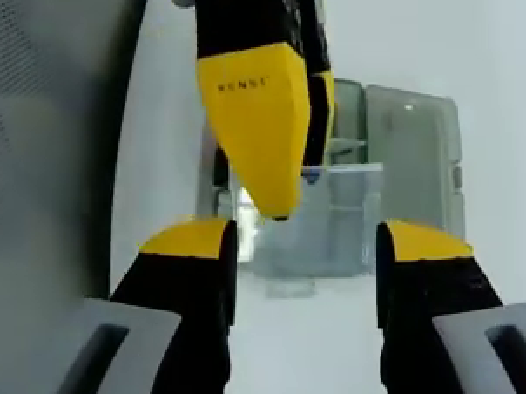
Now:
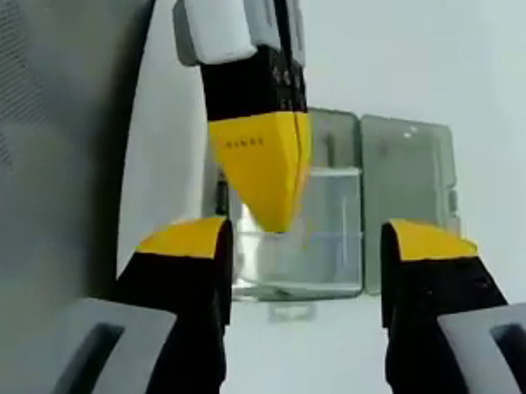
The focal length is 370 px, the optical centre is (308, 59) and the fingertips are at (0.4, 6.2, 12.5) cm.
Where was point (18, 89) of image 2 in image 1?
[12, 57]
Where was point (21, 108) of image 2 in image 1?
[16, 78]
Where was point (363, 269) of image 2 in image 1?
[364, 247]
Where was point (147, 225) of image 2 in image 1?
[148, 216]
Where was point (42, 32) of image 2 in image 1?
out of view
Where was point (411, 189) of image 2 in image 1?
[415, 163]
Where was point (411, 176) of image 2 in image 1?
[415, 150]
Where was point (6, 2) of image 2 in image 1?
out of view
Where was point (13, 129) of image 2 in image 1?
[6, 100]
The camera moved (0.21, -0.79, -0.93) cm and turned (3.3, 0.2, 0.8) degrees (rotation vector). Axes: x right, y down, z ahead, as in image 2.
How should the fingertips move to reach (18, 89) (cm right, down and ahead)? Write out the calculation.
Same point in image 1: (12, 57)
Lens distortion: too large to triangulate
Depth by eye: about 19.1 cm
Right of the camera: about -19.4 cm
Down from the camera: about 2.0 cm
Offset = (right, down, depth) - fingertips = (-19.4, 2.0, 19.1) - (0.4, 6.2, 12.5) = (-19.8, -4.2, 6.6) cm
Between the fingers? no
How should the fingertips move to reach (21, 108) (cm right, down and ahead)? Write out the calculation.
Same point in image 1: (16, 78)
Lens distortion: too large to triangulate
Depth by eye: about 19.3 cm
Right of the camera: about -19.4 cm
Down from the camera: about 3.4 cm
Offset = (right, down, depth) - fingertips = (-19.4, 3.4, 19.3) - (0.4, 6.2, 12.5) = (-19.8, -2.8, 6.8) cm
Between the fingers? no
